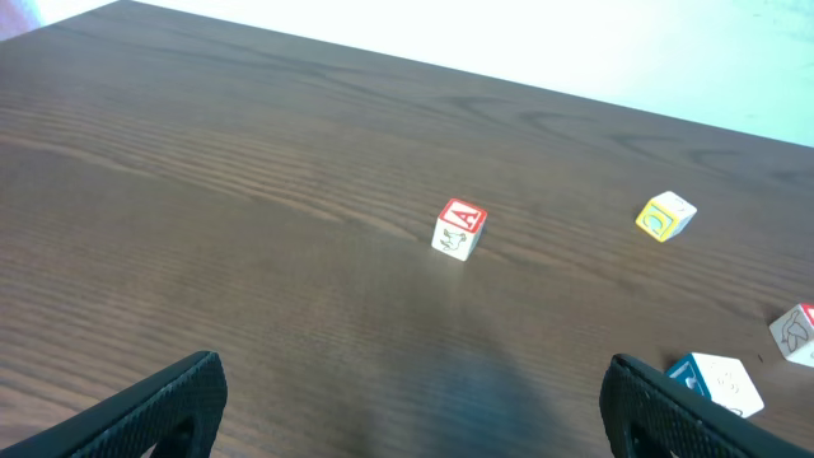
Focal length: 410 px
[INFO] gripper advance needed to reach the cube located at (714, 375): 10.9 centimeters
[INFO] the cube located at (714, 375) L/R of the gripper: Right
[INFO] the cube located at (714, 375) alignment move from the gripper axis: 18.1 centimeters to the right and 11.2 centimeters down
